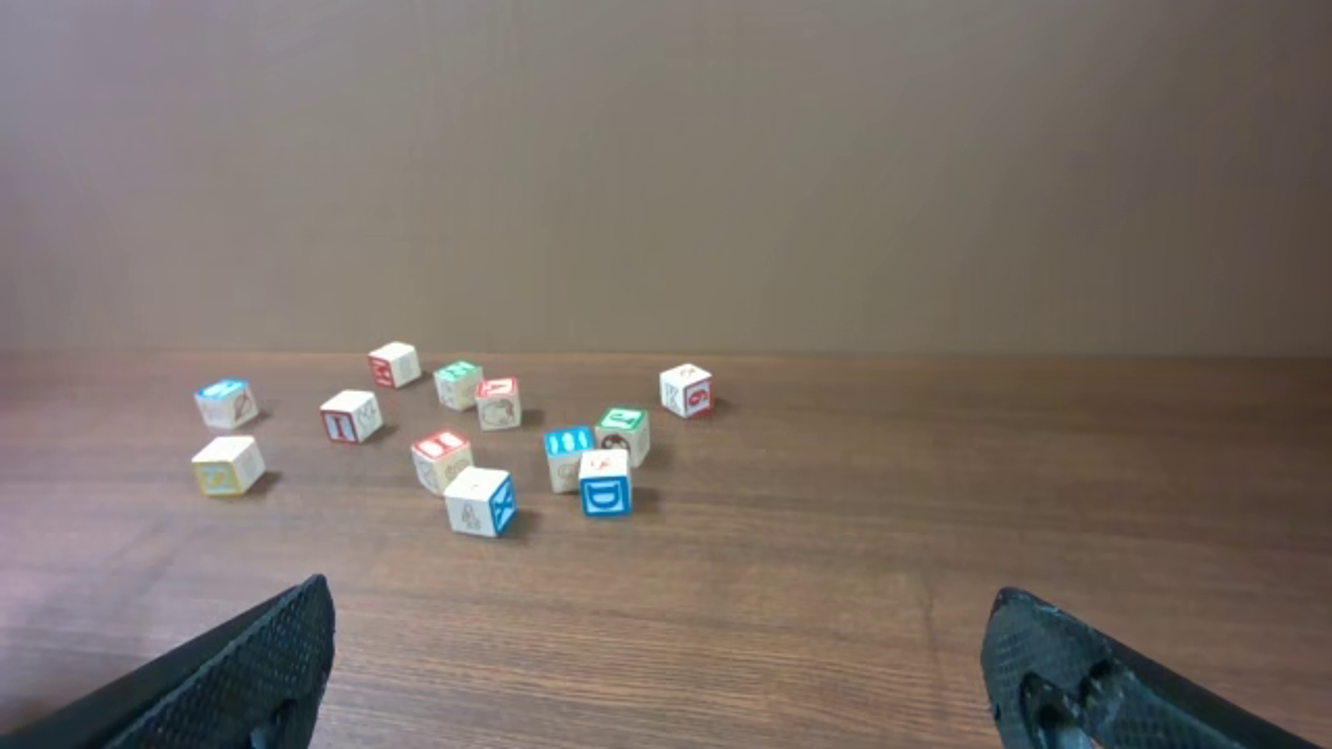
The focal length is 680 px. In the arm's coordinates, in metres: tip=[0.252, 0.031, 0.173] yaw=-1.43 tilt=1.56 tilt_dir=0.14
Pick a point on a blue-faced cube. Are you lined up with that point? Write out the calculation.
Blue-faced cube: at (479, 496)
Going straight down, the gripper lands: below the image
Gap right in the image ≈ -0.115 m
Gap up in the image ≈ 0.255 m
Image right, in the arm's axes = (cos(yaw), sin(yaw)) = (cos(-1.43), sin(-1.43)) = (0.140, -0.990)
Image up, in the arm's axes = (-sin(yaw), cos(yaw)) = (0.990, 0.140)
Move = gap right × image right + gap up × image up = -0.115 × (0.140, -0.990) + 0.255 × (0.990, 0.140) = (0.236, 0.150) m
Target = tip + move = (0.252, 0.031) + (0.236, 0.150) = (0.488, 0.181) m
Distance to move = √(0.236² + 0.150²) = 0.280 m
Lined up (within 0.02 m)? 0.280 ≥ 0.02, so no
